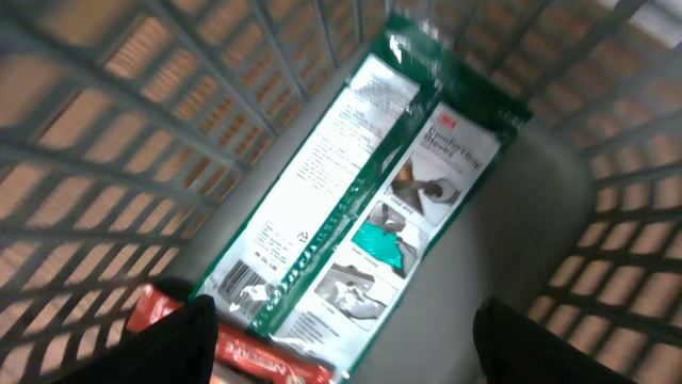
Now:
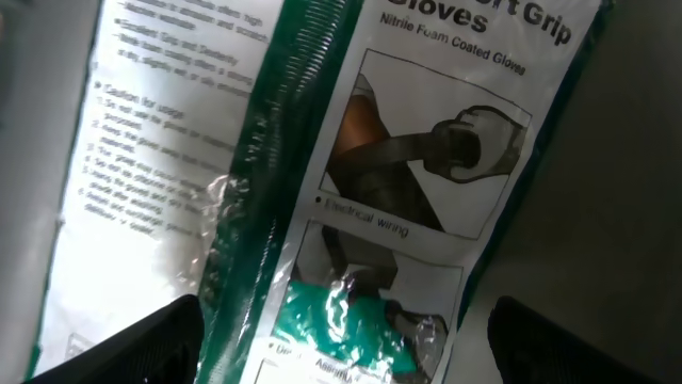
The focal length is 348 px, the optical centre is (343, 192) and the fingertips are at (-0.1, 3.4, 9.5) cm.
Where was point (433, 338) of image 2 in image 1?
[411, 257]
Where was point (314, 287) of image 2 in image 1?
[373, 225]
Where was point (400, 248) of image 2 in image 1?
[408, 218]
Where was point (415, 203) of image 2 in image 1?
[417, 203]
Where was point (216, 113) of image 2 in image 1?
[357, 156]
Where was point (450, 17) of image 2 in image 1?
[442, 149]
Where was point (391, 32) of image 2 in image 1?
[422, 149]
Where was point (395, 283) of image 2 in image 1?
[403, 230]
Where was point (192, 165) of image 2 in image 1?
[344, 170]
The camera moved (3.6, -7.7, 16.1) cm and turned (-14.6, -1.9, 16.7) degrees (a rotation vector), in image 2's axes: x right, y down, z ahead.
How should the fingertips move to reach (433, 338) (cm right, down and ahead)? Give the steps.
Same point in image 1: (411, 257)
Lens distortion: small
Corrected for the turn = (411, 257) rotated by (14.6, 1.9, -16.7) degrees = (425, 145)
Disparity in y = 145 - 338 = -193 px
Pixels from centre = 145 - 192 = -47 px
Depth = (focal length × move down - pixels from centre × move ahead) / disparity = (348 × (-7.7) - (-47) × 16.1) / (-193) = (-2679.6 - (-756.7)) / (-193) = -1922.9 / (-193) = 10.0 cm
Right of the camera = (x - centre x) × depth / focal length = (433 - 343) × 10.0 / 348 = 2.6 cm
Down from the camera = (y - centre y) × depth / focal length = (338 - 192) × 10.0 / 348 = 4.2 cm
Offset = (right, down, depth) - fingertips = (2.6, 4.2, 10.0) - (-0.1, 3.4, 9.5) = (2.7, 0.8, 0.5) cm
Between the fingers? maybe
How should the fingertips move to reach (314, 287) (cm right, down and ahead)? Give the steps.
Same point in image 1: (373, 225)
Lens distortion: small
Corrected for the turn = (373, 225) rotated by (14.6, 1.9, -16.7) degrees = (380, 125)
Disparity in y = 125 - 287 = -162 px
Pixels from centre = 125 - 192 = -67 px
Depth = (focal length × move down - pixels from centre × move ahead) / disparity = (348 × (-7.7) - (-67) × 16.1) / (-162) = (-2679.6 - (-1078.7)) / (-162) = -1600.9 / (-162) = 9.9 cm
Right of the camera = (x - centre x) × depth / focal length = (314 - 343) × 9.9 / 348 = -0.8 cm
Down from the camera = (y - centre y) × depth / focal length = (287 - 192) × 9.9 / 348 = 2.7 cm
Offset = (right, down, depth) - fingertips = (-0.8, 2.7, 9.9) - (-0.1, 3.4, 9.5) = (-0.7, -0.7, 0.4) cm
Between the fingers? maybe
